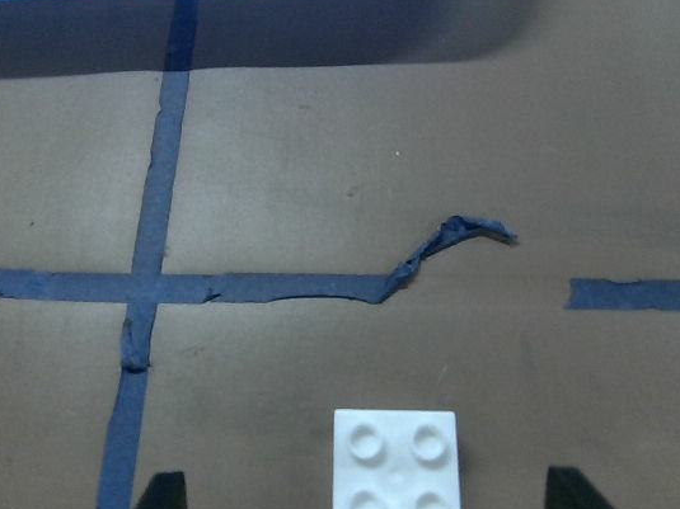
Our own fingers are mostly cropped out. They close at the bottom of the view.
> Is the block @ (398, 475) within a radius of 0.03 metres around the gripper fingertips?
yes
